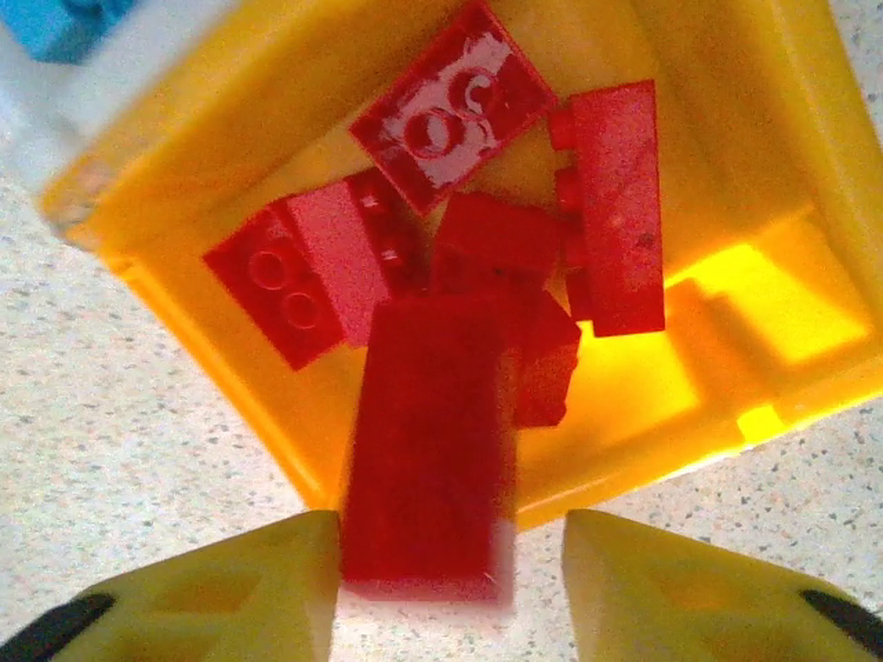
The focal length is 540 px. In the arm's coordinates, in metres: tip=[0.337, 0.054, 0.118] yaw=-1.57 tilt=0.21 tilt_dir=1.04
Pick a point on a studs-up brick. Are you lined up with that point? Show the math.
Studs-up brick: pixel (428, 534)
Spot straight below the gripper: (451, 537)
Offset right in the image ~ -0.004 m
Offset up in the image ~ 0.001 m
Image right, in the arm's axes = (cos(yaw), sin(yaw)) = (cos(-1.57), sin(-1.57)) = (0.001, -1.000)
Image up, in the arm's axes = (-sin(yaw), cos(yaw)) = (1.000, 0.001)
Move = offset right * image right + offset up * image up = -0.004 * (0.001, -1.000) + 0.001 * (1.000, 0.001) = (0.001, 0.004) m
Target = tip + move = (0.337, 0.054) + (0.001, 0.004) = (0.338, 0.058) m
Length of the move = sqrt(0.001**2 + 0.004**2) = 0.004 m
Lined up (within 0.02 m)? 0.004 < 0.02, so yes
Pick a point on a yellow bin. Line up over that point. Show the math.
Yellow bin: pixel (767, 348)
Spot straight below the gripper: (451, 537)
Offset right in the image ~ 0.061 m
Offset up in the image ~ 0.022 m
Image right, in the arm's axes = (cos(yaw), sin(yaw)) = (cos(-1.57), sin(-1.57)) = (0.001, -1.000)
Image up, in the arm's axes = (-sin(yaw), cos(yaw)) = (1.000, 0.001)
Move = offset right * image right + offset up * image up = 0.061 * (0.001, -1.000) + 0.022 * (1.000, 0.001) = (0.022, -0.061) m
Target = tip + move = (0.337, 0.054) + (0.022, -0.061) = (0.359, -0.007) m
Length of the move = sqrt(0.022**2 + (-0.061)**2) = 0.065 m
Lined up before the move (within 0.02 m)? 0.065 >= 0.02, so no
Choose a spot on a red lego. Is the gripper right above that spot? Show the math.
Red lego: pixel (473, 93)
Spot straight below the gripper: (451, 537)
Offset right in the image ~ -0.007 m (measured parallel to the ground, though from here the point appears right of the landing spot)
Offset up in the image ~ 0.076 m
Image right, in the arm's axes = (cos(yaw), sin(yaw)) = (cos(-1.57), sin(-1.57)) = (0.001, -1.000)
Image up, in the arm's axes = (-sin(yaw), cos(yaw)) = (1.000, 0.001)
Move = offset right * image right + offset up * image up = -0.007 * (0.001, -1.000) + 0.076 * (1.000, 0.001) = (0.076, 0.007) m
Target = tip + move = (0.337, 0.054) + (0.076, 0.007) = (0.413, 0.061) m
Length of the move = sqrt(0.076**2 + 0.007**2) = 0.076 m
Lined up (within 0.02 m)? 0.076 >= 0.02, so no
